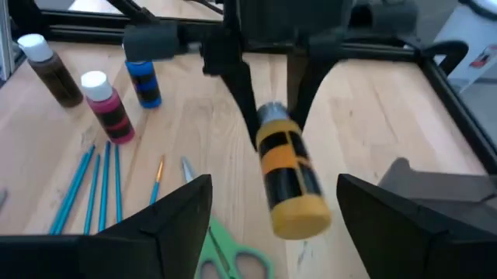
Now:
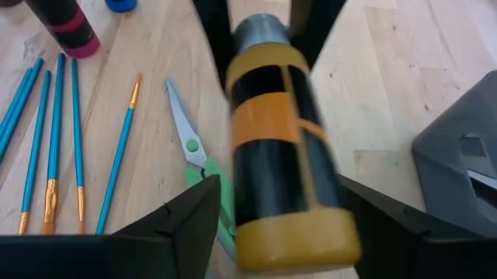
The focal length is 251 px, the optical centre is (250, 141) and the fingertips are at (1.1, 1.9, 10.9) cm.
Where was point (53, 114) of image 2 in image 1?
[102, 188]
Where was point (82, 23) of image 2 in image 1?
[126, 122]
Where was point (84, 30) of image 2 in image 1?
[126, 127]
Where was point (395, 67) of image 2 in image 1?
[352, 145]
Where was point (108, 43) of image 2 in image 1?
[140, 131]
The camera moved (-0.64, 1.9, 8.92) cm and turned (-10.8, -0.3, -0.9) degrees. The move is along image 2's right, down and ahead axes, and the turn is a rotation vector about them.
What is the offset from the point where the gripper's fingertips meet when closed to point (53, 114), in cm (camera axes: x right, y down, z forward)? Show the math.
Same point in image 1: (102, 188)
Lens distortion: small
Without the rotation = (102, 188) rotated by (10.8, 0.3, 0.9) degrees = (106, 138)
Shift in x = 106 - 53 = 53 px
Pixels from centre = 106 - 250 = -144 px
Depth = (focal length × move right - pixels from centre × move ahead) / shift = (251 × (-0.64) - (-144) × 8.92) / 53 = (-160.64 - (-1284.48)) / 53 = 1123.84 / 53 = 21.2 cm
Right of the camera ≈ -16.9 cm
Down from the camera ≈ -2.3 cm
From the fingertips = (right, down, depth) - fingertips = (-16.9, -2.3, 21.2) - (1.1, 1.9, 10.9) = (-18.0, -4.2, 10.3) cm
Between the fingers? no
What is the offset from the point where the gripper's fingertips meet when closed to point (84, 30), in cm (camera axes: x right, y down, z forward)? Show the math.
Same point in image 1: (126, 127)
Lens distortion: small
Without the rotation = (126, 127) rotated by (10.8, 0.3, 0.9) degrees = (125, 77)
Shift in y = 77 - 30 = 47 px
Pixels from centre = 77 - 141 = -64 px
Depth = (focal length × move down - pixels from centre × move ahead) / shift = (251 × 1.9 - (-64) × 8.92) / 47 = (476.9 - (-570.88)) / 47 = 1047.78 / 47 = 22.3 cm
Right of the camera ≈ -14.9 cm
Down from the camera ≈ -10.0 cm
From the fingertips = (right, down, depth) - fingertips = (-14.9, -10.0, 22.3) - (1.1, 1.9, 10.9) = (-16.0, -11.9, 11.4) cm
Between the fingers? no
